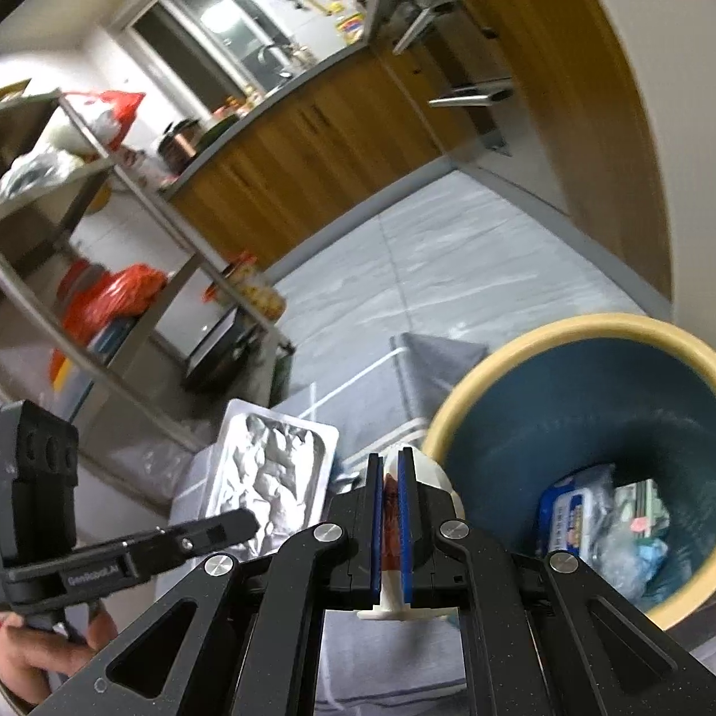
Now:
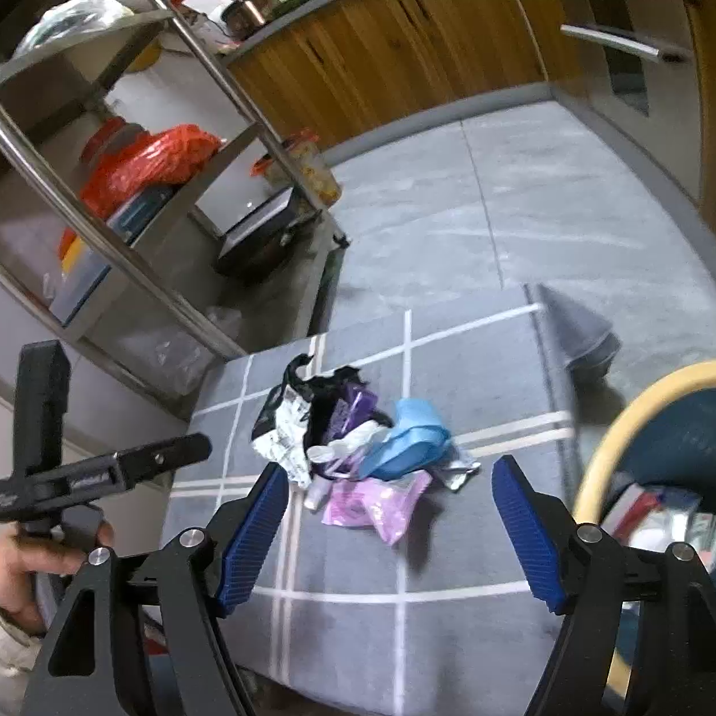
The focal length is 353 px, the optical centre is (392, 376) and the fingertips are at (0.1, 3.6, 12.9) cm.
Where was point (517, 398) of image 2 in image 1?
[385, 419]
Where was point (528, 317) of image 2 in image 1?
[392, 359]
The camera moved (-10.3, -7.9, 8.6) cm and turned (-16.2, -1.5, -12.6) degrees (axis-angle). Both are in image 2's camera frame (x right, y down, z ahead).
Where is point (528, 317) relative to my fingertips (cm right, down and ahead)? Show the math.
Same point in image 1: (392, 359)
Lens distortion: too large to triangulate
Estimated depth ≈ 32.0 cm
Right of the camera ≈ 13.1 cm
Down from the camera ≈ -5.7 cm
Offset = (right, down, depth) - fingertips = (13.1, -5.7, 32.0) - (0.1, 3.6, 12.9) = (13.0, -9.3, 19.1) cm
Between the fingers? no
